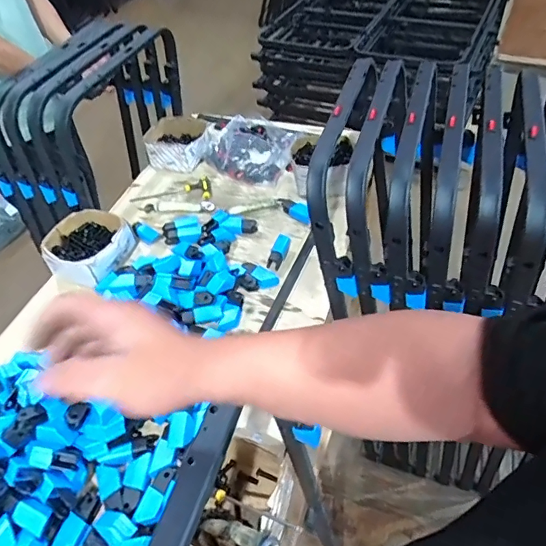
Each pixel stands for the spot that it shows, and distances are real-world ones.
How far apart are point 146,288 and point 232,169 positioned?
1.472 feet

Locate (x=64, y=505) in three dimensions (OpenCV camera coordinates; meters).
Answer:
(-0.288, 0.319, 0.652)

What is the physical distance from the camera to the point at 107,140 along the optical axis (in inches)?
71.94

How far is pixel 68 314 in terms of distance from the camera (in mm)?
340

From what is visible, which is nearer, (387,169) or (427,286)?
(427,286)

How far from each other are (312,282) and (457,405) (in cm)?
58.8

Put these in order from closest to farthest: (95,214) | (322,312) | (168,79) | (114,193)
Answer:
(322,312)
(95,214)
(168,79)
(114,193)

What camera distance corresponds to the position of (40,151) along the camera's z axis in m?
1.032

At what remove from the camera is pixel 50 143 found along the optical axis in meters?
1.028

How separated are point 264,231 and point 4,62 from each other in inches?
34.40

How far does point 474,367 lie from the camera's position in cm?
36.9

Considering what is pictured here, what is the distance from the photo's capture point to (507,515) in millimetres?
322

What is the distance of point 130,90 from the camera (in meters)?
1.451

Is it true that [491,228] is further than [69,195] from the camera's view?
No

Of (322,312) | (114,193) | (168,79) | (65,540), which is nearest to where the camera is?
(65,540)

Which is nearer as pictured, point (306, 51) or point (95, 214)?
point (95, 214)

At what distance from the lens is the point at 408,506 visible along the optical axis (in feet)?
4.346

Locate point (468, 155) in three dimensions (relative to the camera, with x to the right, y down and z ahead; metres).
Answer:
(0.428, -0.257, 0.992)

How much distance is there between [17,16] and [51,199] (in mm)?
644

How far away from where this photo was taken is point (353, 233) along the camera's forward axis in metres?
0.752

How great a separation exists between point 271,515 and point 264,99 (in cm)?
240.6

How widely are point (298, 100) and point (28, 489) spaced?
2.387 meters

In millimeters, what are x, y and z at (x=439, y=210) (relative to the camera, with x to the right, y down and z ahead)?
(253, -95, 694)
